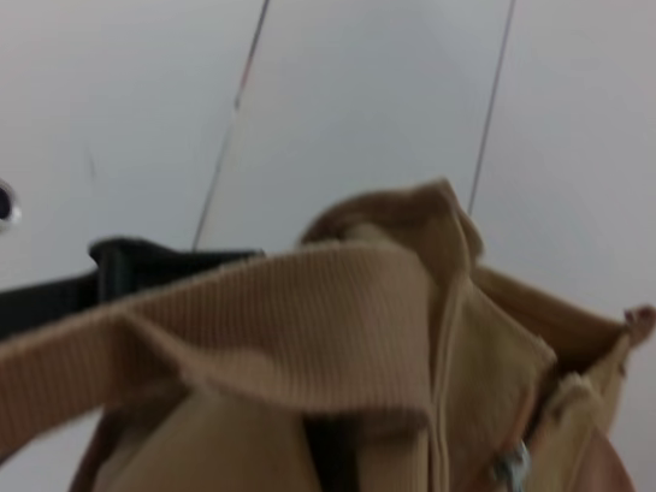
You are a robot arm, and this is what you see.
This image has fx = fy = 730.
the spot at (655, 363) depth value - 53.7 centimetres
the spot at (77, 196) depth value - 84.9 centimetres
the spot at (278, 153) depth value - 90.1 centimetres
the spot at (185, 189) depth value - 93.7 centimetres
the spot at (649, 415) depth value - 52.7 centimetres
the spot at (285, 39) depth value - 96.5 centimetres
